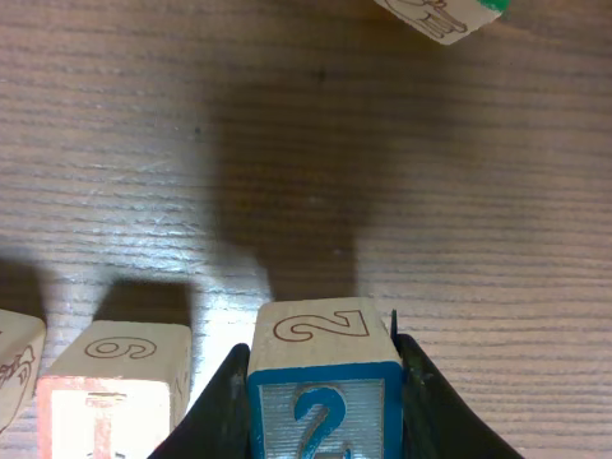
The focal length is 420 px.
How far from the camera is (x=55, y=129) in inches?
4.43

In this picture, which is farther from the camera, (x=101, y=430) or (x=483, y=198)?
(x=483, y=198)

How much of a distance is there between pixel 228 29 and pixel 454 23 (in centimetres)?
5.9

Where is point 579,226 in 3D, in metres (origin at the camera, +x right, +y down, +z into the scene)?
(0.090, -0.001, 0.134)

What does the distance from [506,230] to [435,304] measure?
33 millimetres

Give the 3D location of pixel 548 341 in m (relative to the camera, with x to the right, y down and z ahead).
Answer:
(0.085, 0.039, 0.142)

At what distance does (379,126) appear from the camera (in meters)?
0.120

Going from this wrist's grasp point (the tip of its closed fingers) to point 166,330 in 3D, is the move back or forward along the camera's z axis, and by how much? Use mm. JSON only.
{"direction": "forward", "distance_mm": 28}

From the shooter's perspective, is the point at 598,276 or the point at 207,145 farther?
the point at 598,276

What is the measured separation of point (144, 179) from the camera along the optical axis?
0.117 m

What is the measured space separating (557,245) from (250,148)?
104mm

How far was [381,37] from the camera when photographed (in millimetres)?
115

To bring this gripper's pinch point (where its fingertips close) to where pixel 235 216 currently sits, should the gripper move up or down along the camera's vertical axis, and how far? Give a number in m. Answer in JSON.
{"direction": "up", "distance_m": 0.038}

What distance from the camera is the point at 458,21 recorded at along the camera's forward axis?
0.099 meters

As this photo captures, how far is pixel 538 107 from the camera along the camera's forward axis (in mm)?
124

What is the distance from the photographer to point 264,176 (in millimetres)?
120

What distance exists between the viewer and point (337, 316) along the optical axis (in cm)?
9.5

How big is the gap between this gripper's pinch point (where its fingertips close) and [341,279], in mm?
40

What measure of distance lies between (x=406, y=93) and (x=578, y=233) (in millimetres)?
75

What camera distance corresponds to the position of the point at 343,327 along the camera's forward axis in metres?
0.090

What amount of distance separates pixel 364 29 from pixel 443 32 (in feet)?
0.070

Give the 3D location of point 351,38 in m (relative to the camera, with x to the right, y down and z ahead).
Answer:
(0.013, -0.053, 0.115)

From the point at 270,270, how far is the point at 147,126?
5.4 cm

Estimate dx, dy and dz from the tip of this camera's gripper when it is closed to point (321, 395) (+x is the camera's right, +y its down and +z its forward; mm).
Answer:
(1, -4, -18)

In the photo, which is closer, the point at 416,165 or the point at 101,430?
the point at 101,430
